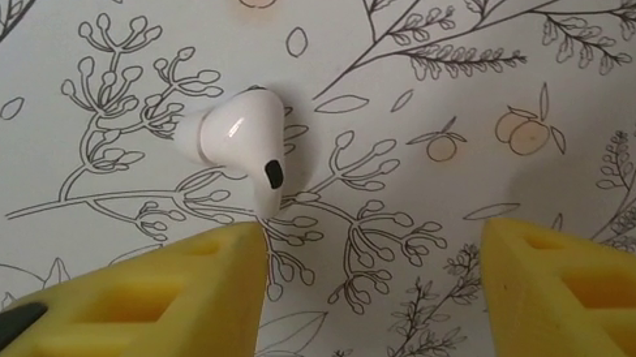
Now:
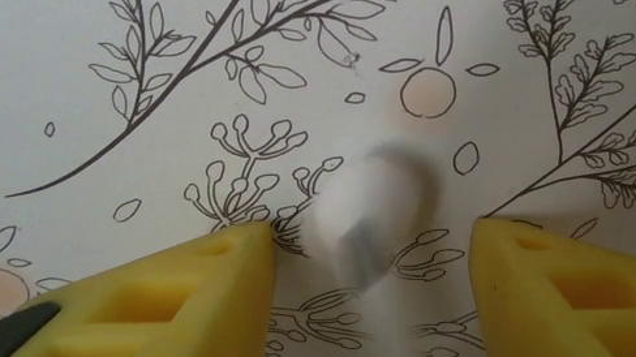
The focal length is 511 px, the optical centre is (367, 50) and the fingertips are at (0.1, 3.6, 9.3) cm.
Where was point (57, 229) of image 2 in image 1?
out of view
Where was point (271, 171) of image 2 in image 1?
[135, 63]
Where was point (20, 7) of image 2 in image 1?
out of view
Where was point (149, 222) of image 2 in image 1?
[33, 118]
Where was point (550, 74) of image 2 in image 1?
out of view
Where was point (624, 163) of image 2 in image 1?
[426, 40]
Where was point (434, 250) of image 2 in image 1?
[283, 127]
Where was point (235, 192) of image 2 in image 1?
[106, 84]
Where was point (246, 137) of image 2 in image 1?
[110, 33]
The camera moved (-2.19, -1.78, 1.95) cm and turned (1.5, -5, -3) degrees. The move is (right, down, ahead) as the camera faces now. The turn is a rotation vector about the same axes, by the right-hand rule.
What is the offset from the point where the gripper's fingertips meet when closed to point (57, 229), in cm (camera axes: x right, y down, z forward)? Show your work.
Match in image 1: out of view, so can't triangulate
Depth: about 9.4 cm
Right of the camera = (x - centre x) * depth / focal length = (57 - 367) * 9.4 / 511 = -5.7 cm
Down from the camera = (y - centre y) * depth / focal length = (229 - 50) * 9.4 / 511 = 3.3 cm
From the fingertips = (right, down, depth) - fingertips = (-5.7, 3.3, 9.4) - (0.1, 3.6, 9.3) = (-5.8, -0.3, 0.1) cm
If I closed now, would that point be between the fingertips? no
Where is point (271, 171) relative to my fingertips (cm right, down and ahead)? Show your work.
Match in image 1: (135, 63)
Lens distortion: small
With the camera's turn undone = (135, 63) rotated by (-1.5, 5, 3) degrees = (186, 65)
Shift in y = 65 - 171 = -106 px
Pixels from centre = 65 - 50 = 15 px
Depth = (focal length * move down - pixels from centre * move ahead) / shift = (511 * (-1.78) - 15 * 1.95) / (-106) = (-909.58 - 29.25) / (-106) = -938.83 / (-106) = 8.9 cm
Right of the camera = (x - centre x) * depth / focal length = (271 - 367) * 8.9 / 511 = -1.7 cm
Down from the camera = (y - centre y) * depth / focal length = (171 - 50) * 8.9 / 511 = 2.1 cm
From the fingertips = (right, down, depth) - fingertips = (-1.7, 2.1, 8.9) - (0.1, 3.6, 9.3) = (-1.8, -1.5, -0.4) cm
If I closed now, would that point be between the fingertips? maybe
